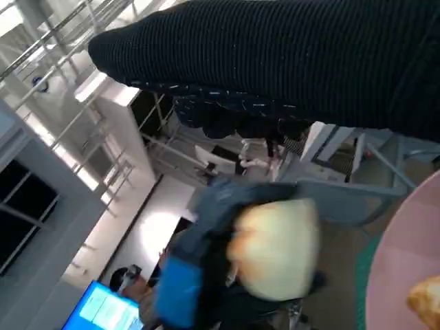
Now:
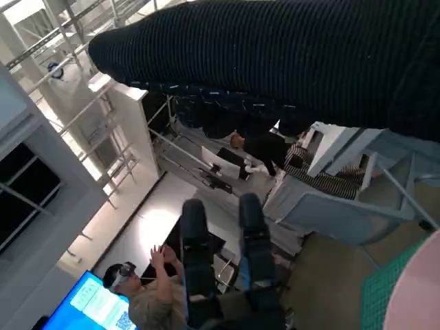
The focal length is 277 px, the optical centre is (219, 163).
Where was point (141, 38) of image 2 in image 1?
on the gripper
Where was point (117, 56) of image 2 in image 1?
on the gripper
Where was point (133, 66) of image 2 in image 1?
on the gripper
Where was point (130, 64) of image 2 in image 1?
on the gripper
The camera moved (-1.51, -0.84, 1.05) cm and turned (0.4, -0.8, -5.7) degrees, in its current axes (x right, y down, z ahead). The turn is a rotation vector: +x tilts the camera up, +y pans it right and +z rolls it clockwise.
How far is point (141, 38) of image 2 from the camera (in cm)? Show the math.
Same point in image 1: it moves with the camera, so can't triangulate
Depth ≈ 8.6 cm
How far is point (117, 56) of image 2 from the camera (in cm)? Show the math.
Same point in image 1: it moves with the camera, so can't triangulate
Depth ≈ 9.0 cm
